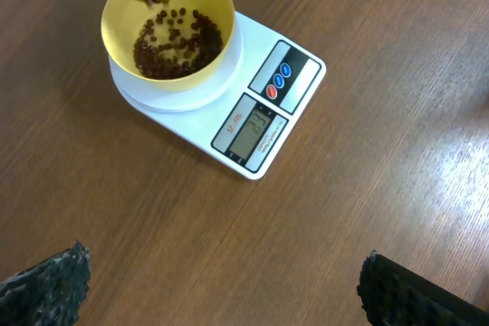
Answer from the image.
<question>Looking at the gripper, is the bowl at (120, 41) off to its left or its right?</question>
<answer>Left</answer>
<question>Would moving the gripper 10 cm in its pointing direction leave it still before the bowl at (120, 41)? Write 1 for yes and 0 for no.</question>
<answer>1</answer>
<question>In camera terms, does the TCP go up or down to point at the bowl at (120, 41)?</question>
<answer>Up</answer>
